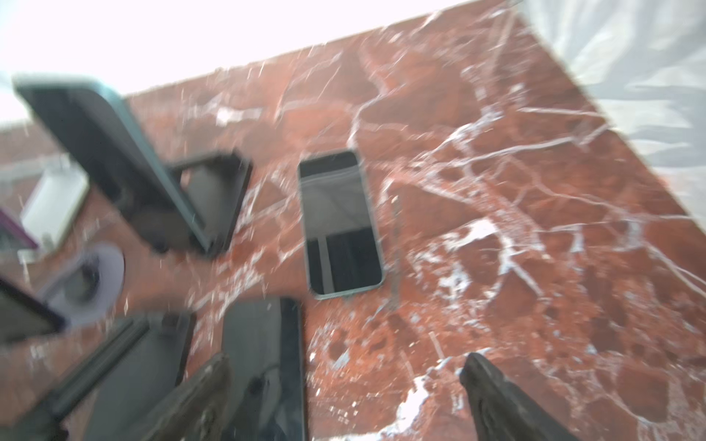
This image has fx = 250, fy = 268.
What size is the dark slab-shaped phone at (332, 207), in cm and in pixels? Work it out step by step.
True size ≈ 14.5 cm
Edges: (322, 156), (349, 293)
Apparent size = √((349 - 322)² + (293 - 156)²) = 140 px
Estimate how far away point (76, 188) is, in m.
0.310
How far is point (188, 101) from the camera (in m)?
0.362
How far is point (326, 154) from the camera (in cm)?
28.4
